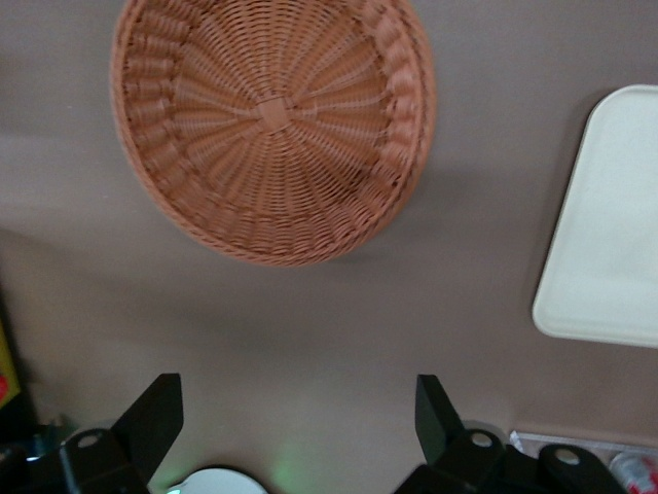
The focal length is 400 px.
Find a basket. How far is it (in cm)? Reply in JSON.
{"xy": [272, 124], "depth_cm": 40.4}
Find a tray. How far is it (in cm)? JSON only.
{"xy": [607, 248], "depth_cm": 42.0}
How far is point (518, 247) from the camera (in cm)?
43.2
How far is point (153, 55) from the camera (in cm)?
36.8
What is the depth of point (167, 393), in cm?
13.4
